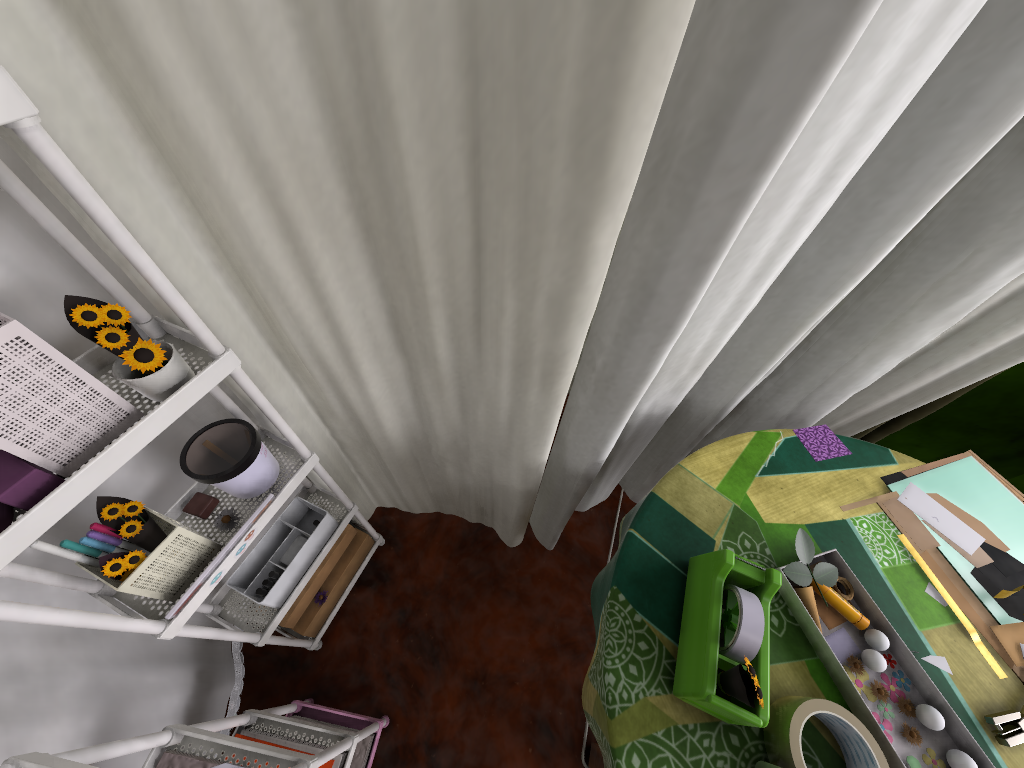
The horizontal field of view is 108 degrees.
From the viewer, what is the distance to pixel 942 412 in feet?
3.623

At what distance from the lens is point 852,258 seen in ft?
1.666

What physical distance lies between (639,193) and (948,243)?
511 mm

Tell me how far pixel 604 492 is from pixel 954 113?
1000mm

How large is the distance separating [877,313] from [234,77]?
2.943ft

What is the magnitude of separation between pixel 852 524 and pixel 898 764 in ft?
0.929

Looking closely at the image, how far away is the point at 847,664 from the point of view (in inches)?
18.40

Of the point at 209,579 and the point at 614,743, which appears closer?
the point at 614,743

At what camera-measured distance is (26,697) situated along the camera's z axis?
48.9cm

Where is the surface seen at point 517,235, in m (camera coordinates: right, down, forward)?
(0.005, -0.143, 0.359)

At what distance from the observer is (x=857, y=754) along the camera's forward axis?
402mm

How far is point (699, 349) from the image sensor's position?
617 millimetres

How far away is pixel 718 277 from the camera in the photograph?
1.611ft

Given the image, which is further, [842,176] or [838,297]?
[838,297]

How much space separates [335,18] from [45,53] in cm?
24.3

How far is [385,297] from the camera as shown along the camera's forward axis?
510 mm

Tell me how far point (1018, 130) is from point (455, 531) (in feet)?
4.465

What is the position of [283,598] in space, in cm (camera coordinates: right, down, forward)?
(-48.9, 45.9, 80.1)

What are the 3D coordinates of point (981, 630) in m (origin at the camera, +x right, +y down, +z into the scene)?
(0.625, 0.328, 0.498)

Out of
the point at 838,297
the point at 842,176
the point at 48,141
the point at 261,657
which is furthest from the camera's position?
the point at 261,657

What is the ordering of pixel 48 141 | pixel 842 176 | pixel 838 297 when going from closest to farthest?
pixel 48 141, pixel 842 176, pixel 838 297

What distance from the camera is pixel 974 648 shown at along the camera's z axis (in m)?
0.488

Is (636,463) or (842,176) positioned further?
(636,463)
